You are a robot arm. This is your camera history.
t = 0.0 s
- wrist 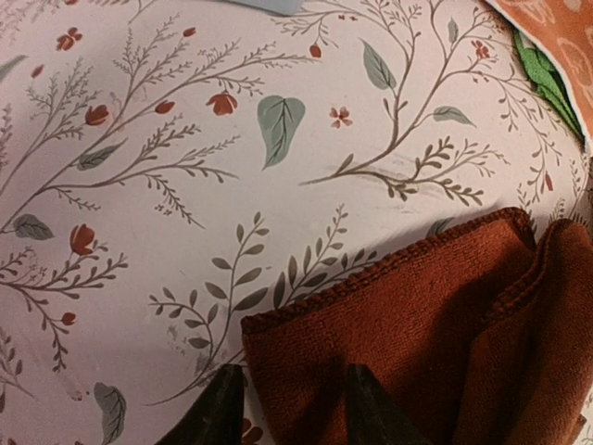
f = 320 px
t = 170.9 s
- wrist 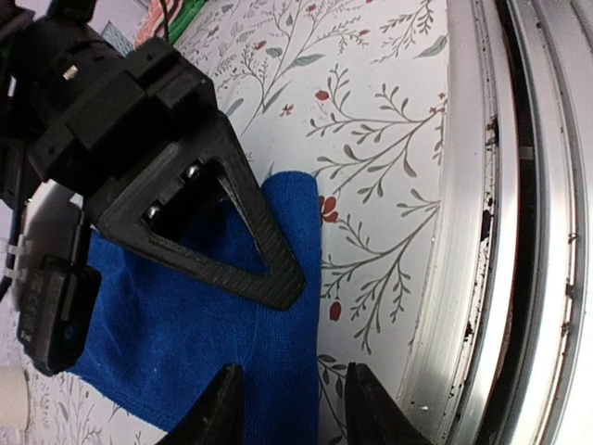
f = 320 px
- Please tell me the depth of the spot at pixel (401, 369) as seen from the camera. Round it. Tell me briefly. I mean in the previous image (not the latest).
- The camera is 10 centimeters from the spot at pixel (401, 369).
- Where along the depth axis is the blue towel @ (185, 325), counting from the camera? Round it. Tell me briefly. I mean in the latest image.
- Depth: 17 centimeters.
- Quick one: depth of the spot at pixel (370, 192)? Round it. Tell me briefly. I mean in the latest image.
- It's roughly 15 centimeters from the lens.
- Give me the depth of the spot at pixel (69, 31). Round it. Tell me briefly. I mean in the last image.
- Roughly 11 centimeters.
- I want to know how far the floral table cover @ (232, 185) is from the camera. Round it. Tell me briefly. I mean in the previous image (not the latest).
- Maybe 11 centimeters.
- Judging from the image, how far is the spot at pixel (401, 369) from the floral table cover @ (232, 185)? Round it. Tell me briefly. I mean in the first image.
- That's roughly 9 centimeters.
